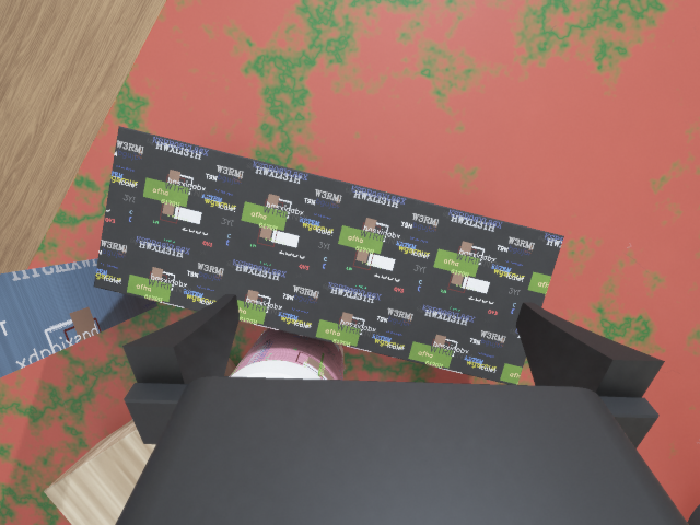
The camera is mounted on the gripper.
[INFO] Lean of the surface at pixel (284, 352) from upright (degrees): 0 degrees
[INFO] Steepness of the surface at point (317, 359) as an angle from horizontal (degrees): 90 degrees
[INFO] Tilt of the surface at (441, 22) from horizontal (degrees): 0 degrees
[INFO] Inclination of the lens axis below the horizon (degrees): 83 degrees
